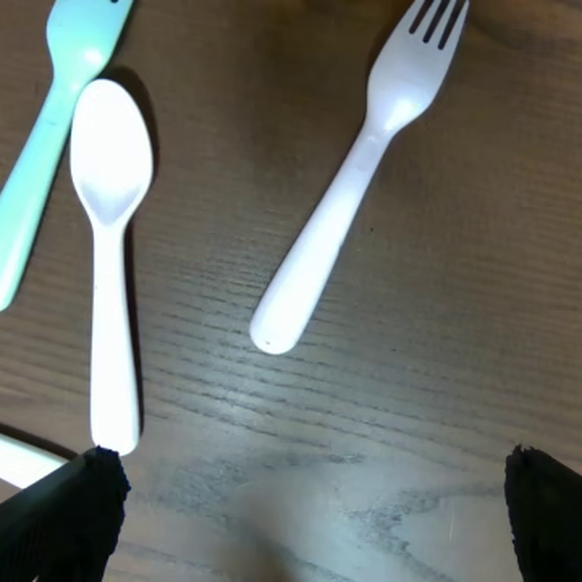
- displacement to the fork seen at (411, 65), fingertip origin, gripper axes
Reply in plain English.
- To get to the fork seen at (411, 65): 3.8cm right, 6.2cm up and 13.9cm forward.
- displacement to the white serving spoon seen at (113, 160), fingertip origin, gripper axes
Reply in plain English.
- To get to the white serving spoon seen at (113, 160): 7.6cm left, 2.8cm up and 13.6cm forward.
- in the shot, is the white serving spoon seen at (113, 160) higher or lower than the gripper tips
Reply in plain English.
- The white serving spoon seen at (113, 160) is higher in the shot.
